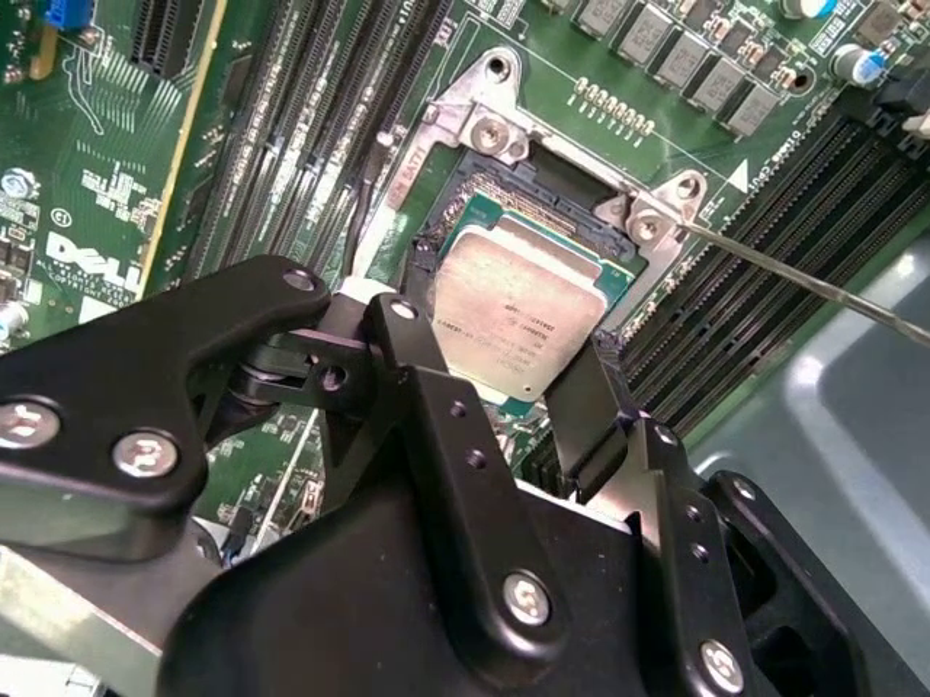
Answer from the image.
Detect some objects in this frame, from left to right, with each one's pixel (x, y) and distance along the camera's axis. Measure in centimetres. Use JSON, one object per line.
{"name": "green motherboard", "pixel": [150, 147], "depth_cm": 14.1}
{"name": "black memory slot", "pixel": [246, 144], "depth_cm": 13.6}
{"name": "thin metal rod", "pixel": [823, 289], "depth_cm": 10.3}
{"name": "black memory slot", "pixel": [844, 193], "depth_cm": 14.3}
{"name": "silver capacitor", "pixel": [860, 67], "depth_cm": 12.2}

